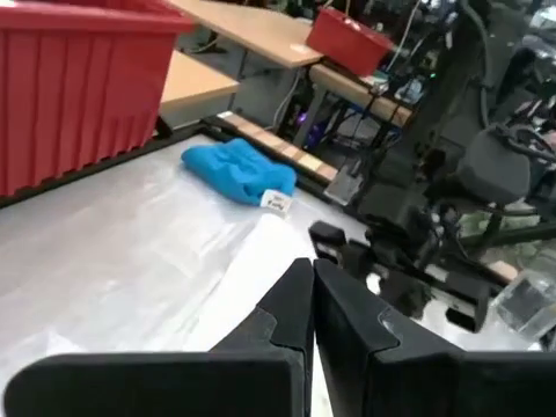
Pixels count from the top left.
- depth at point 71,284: 38 cm
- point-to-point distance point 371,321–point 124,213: 48 cm
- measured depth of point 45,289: 36 cm
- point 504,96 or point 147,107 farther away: Point 147,107
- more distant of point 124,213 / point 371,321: Point 124,213
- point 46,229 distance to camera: 42 cm
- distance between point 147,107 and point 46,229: 23 cm
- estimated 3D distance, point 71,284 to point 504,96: 55 cm
